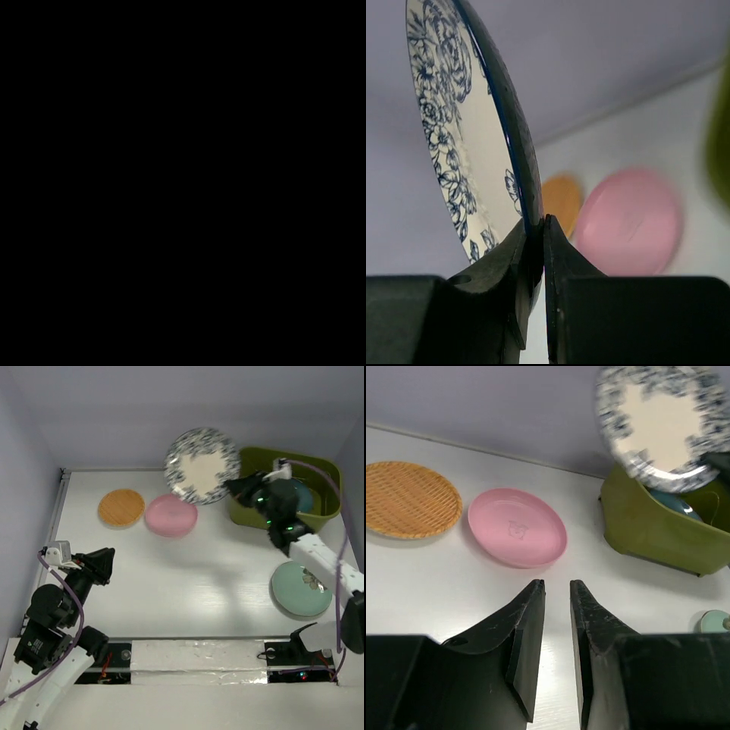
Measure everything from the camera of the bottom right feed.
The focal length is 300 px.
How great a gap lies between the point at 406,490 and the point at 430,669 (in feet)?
1.833

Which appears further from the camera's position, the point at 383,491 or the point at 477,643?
the point at 383,491

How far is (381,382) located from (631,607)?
0.640 metres

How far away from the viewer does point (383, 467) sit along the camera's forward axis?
20.98 inches

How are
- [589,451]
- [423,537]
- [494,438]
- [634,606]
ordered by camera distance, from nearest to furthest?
[423,537], [634,606], [494,438], [589,451]

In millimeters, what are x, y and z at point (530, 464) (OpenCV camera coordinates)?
(-42, -210, 758)

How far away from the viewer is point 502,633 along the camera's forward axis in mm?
81

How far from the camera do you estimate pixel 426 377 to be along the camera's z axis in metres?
0.583

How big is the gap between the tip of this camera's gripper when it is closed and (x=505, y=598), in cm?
34.9

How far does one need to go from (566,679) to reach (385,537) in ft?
1.149

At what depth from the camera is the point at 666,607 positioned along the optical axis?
0.625m

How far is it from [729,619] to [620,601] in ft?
0.993

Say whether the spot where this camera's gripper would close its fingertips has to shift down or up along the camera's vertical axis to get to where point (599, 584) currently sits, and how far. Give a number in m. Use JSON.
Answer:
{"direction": "down", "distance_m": 0.055}

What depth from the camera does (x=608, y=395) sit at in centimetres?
36.1

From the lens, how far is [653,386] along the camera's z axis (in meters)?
0.376

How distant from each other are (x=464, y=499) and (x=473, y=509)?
4.6cm

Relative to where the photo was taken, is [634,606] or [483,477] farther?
[483,477]

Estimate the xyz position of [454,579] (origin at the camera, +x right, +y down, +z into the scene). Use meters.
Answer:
(-0.145, 0.049, 0.471)

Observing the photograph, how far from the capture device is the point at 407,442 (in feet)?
2.059

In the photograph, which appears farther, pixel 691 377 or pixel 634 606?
pixel 634 606

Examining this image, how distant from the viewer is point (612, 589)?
59.5 centimetres

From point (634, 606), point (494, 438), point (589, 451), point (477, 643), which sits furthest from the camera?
point (589, 451)

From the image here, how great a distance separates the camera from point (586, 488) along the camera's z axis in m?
0.796

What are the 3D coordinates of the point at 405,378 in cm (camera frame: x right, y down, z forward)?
(-26.8, -31.8, 57.5)

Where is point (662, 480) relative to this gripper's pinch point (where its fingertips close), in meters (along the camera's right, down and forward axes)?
(0.147, -0.107, 0.233)

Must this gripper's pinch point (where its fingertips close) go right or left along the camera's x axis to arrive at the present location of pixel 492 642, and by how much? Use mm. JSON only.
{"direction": "left", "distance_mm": 17}

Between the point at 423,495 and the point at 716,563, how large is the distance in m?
0.647
